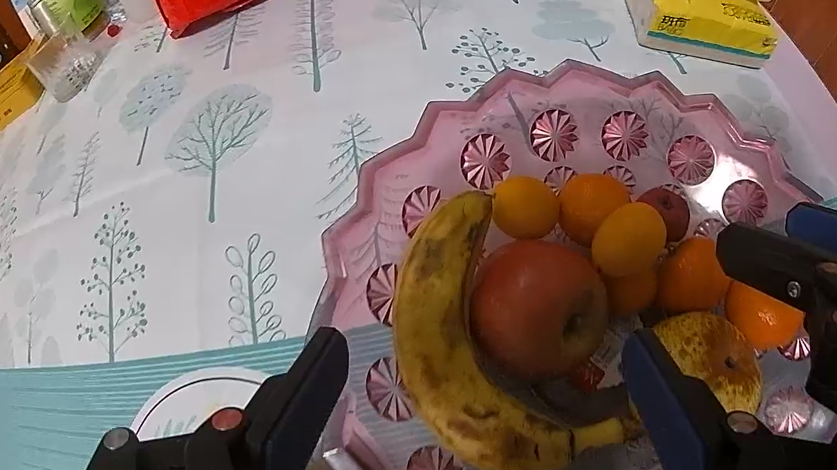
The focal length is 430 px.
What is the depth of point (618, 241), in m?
0.181
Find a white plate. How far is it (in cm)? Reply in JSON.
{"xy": [165, 412], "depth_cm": 19.1}
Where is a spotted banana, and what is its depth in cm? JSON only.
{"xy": [435, 343], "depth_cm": 16.1}
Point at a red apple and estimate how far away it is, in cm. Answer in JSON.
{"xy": [538, 301], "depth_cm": 17.2}
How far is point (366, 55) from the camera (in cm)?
31.3
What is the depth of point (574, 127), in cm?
23.0
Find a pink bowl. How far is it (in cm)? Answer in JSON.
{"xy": [621, 87], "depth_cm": 22.0}
